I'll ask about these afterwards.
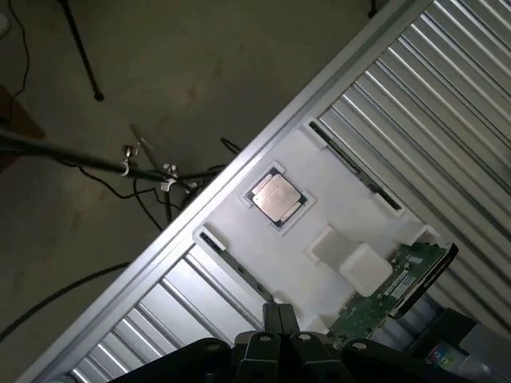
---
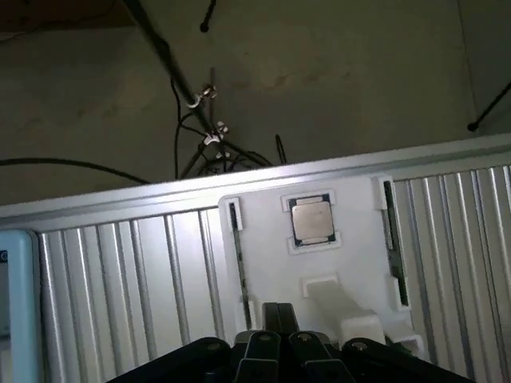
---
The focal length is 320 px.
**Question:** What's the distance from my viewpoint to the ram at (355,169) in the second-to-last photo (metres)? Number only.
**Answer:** 0.341

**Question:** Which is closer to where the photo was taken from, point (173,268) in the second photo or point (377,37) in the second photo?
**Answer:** point (173,268) in the second photo

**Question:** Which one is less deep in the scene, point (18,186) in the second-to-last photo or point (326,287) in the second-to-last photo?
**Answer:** point (326,287) in the second-to-last photo

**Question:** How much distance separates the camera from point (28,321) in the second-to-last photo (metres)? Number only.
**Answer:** 1.209

